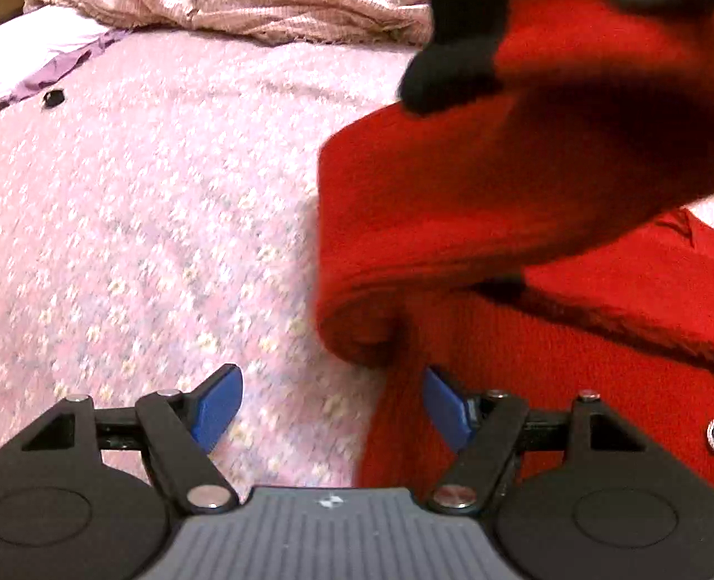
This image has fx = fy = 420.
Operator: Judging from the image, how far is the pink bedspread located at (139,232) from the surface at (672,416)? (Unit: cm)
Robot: 33.5 cm
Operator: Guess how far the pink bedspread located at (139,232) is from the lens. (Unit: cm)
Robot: 23.9 cm
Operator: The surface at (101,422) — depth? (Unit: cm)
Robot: 8.1 cm
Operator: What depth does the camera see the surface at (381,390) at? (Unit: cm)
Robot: 18.8 cm
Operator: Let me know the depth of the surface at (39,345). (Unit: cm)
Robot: 18.0 cm
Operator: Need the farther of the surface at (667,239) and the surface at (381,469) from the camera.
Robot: the surface at (667,239)
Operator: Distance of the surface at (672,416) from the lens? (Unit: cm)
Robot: 16.9 cm
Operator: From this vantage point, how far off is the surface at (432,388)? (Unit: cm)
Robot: 13.0 cm
